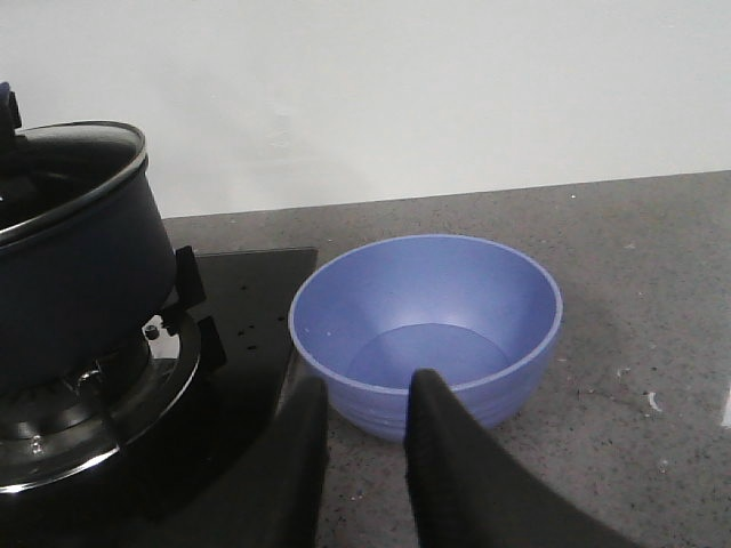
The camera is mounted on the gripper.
Operator: Camera-to-point (388,361) range in millimeters? A rough figure will do.
Robot: 369
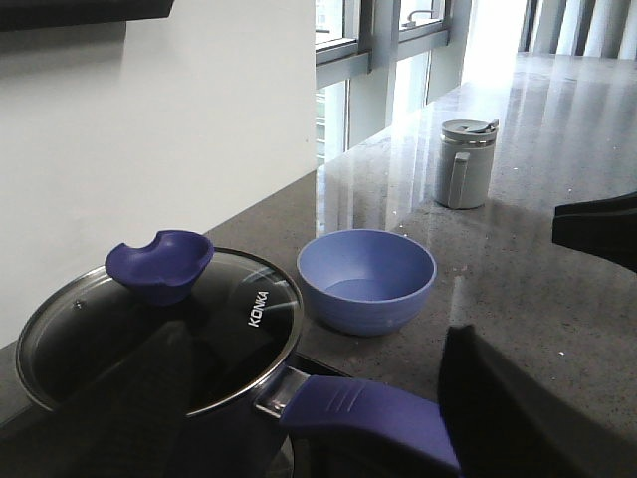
Operator: Camera-to-point (93,276) range in millimeters? A rough figure will do.
Robot: 348
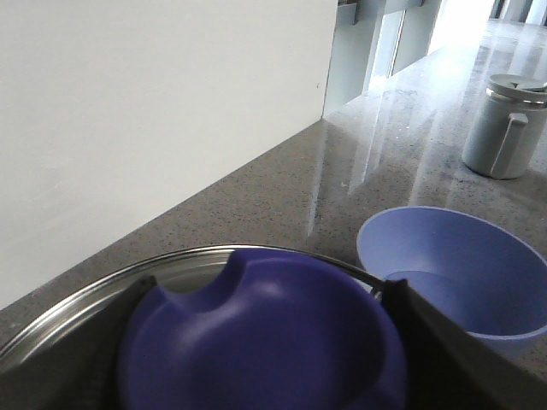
Operator: Camera-to-point (538,362) range in millimeters? A rough figure will do.
Robot: 329
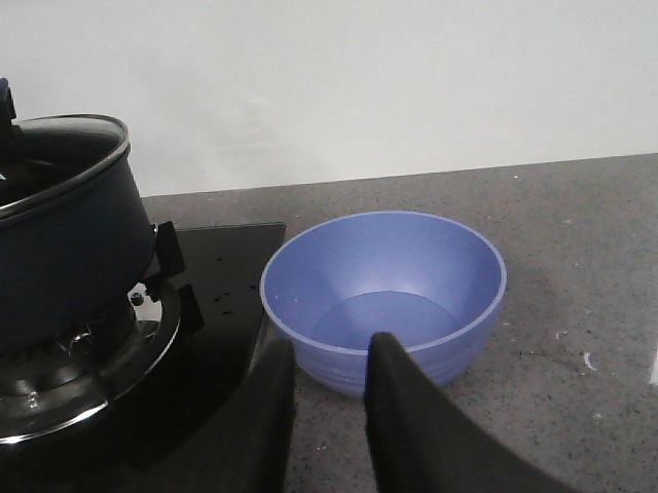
Operator: Camera-to-point (379,467) range in millimeters? A rough figure will do.
Robot: 104
